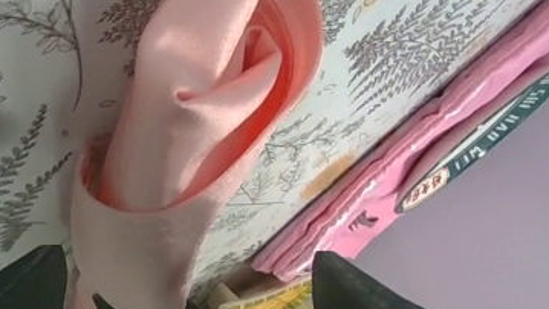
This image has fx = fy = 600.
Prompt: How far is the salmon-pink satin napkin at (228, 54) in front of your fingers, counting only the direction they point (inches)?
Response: The salmon-pink satin napkin at (228, 54): 1.4 in.

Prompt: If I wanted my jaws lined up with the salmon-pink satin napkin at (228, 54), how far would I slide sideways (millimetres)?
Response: Should be 10 mm to the right.

